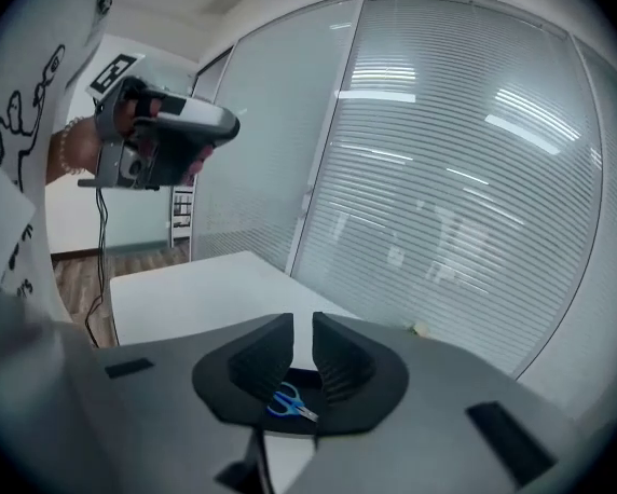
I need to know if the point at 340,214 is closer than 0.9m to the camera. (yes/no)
Yes.
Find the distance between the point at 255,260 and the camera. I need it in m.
0.741
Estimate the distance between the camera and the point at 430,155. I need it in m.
0.391
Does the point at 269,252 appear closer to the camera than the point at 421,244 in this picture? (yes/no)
No.
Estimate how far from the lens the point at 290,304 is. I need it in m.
0.527
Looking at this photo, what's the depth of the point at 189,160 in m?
0.131
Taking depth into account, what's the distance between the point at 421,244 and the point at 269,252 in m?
0.632
